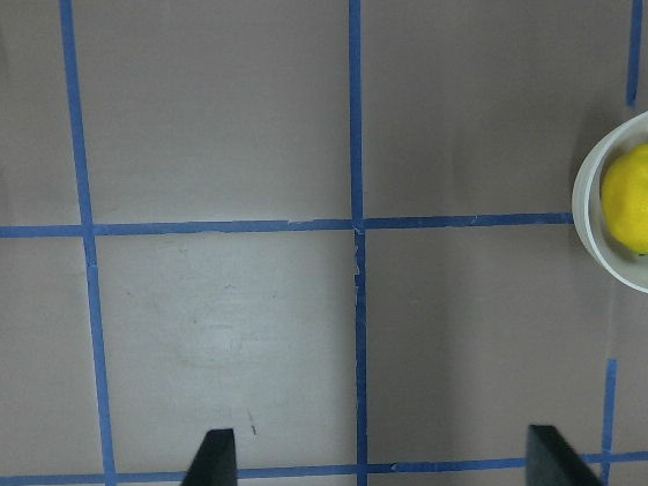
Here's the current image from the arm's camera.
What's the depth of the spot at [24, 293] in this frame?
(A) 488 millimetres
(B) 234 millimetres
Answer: A
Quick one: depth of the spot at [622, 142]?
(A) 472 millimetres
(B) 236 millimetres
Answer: A
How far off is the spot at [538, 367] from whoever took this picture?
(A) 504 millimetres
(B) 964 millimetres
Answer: A
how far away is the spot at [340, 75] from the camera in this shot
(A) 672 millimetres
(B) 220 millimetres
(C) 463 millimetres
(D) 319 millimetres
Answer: C
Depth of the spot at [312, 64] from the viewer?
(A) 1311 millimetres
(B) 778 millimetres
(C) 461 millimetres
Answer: C
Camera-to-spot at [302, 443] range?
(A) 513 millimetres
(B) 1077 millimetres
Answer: A
